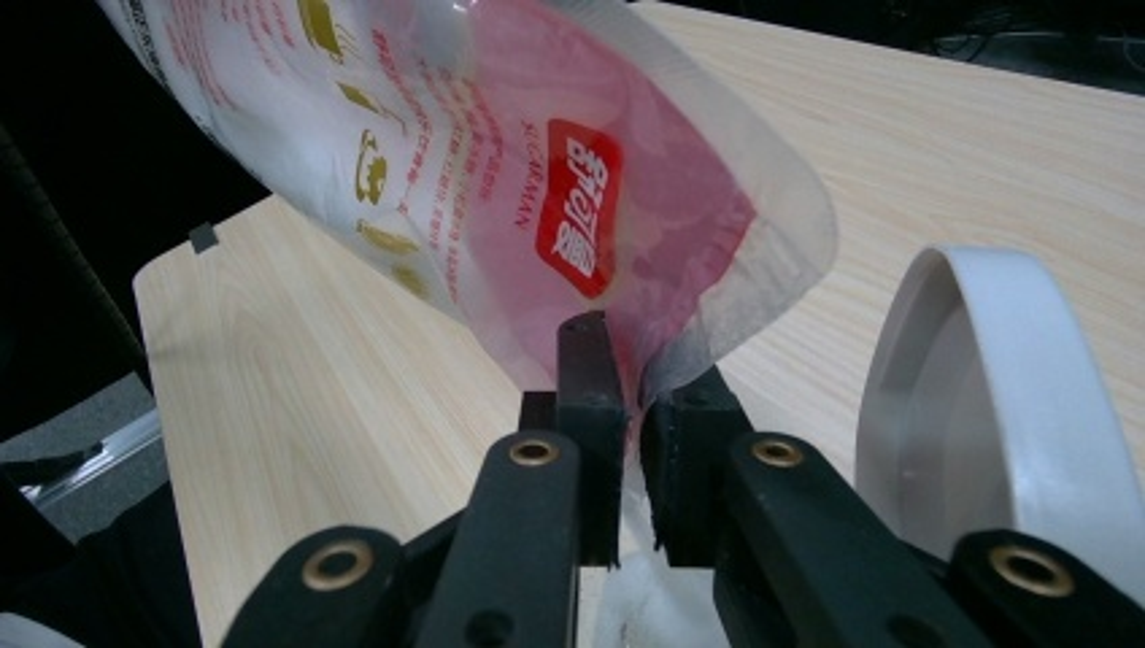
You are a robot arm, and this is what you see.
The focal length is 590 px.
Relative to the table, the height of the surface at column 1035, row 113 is 0.000 m.
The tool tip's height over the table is 0.159 m.
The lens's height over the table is 0.245 m.
